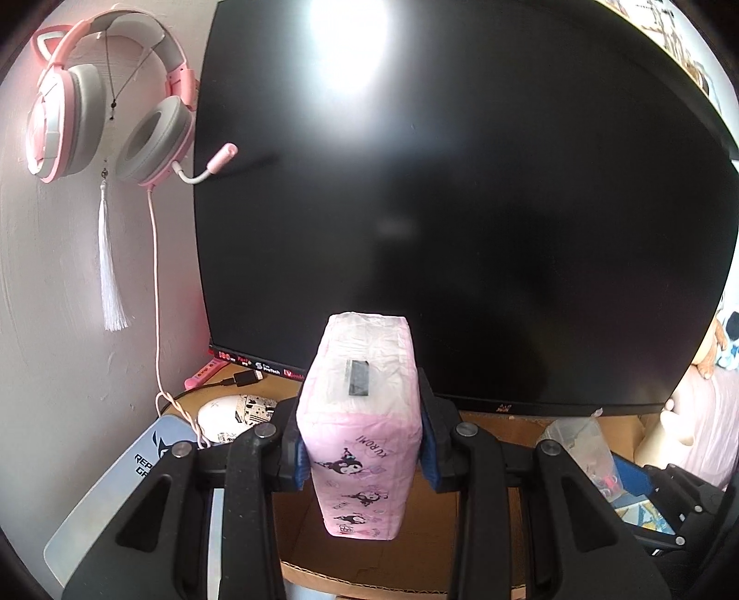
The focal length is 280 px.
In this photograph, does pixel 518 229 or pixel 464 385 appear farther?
pixel 464 385

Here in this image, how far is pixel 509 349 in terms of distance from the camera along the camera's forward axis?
8.46 inches

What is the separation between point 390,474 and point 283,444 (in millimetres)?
36

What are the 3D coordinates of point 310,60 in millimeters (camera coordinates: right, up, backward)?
(-37, 165, -139)

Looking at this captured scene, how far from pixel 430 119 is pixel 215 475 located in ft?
0.672

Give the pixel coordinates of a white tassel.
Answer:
(111, 273)

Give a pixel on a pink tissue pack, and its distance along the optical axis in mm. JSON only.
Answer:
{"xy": [363, 425], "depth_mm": 73}

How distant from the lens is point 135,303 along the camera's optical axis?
0.259 metres

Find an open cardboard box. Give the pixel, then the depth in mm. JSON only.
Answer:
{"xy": [435, 531], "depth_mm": 198}

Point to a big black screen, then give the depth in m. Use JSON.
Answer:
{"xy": [462, 208], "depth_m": 0.174}

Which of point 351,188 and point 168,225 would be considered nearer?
point 351,188

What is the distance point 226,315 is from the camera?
0.811 ft

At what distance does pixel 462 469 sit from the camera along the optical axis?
2.55 inches

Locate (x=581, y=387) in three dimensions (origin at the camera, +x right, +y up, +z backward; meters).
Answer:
(0.223, -0.088, -0.222)

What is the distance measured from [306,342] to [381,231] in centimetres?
11.8

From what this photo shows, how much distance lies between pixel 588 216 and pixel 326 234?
0.196 meters

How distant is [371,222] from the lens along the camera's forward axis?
0.618ft

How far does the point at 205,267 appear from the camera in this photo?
228mm

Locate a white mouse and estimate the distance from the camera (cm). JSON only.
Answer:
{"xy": [227, 416], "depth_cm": 26.7}

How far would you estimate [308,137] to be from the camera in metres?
0.167

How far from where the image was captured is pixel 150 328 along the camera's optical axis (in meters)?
0.288

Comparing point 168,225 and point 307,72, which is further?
point 168,225
